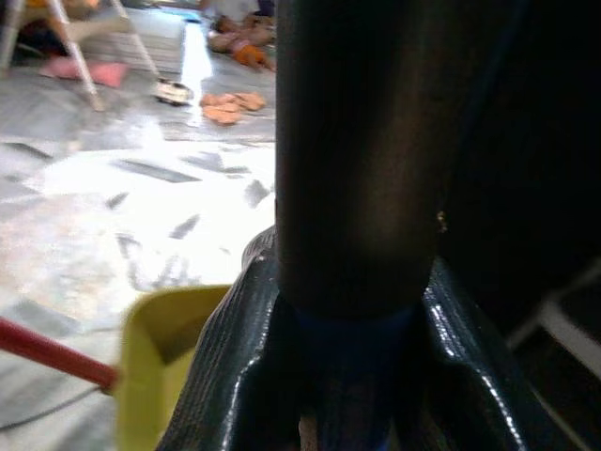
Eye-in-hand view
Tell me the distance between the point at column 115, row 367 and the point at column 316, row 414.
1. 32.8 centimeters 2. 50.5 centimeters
2
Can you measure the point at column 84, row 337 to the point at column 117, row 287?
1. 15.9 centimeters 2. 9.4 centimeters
1
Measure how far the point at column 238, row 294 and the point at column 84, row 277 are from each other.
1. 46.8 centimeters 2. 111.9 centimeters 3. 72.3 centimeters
2
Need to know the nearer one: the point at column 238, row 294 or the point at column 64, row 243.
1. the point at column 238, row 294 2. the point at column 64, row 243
1
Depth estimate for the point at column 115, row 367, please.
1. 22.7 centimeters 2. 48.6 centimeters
2
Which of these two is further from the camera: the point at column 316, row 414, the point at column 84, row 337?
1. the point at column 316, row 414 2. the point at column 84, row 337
2
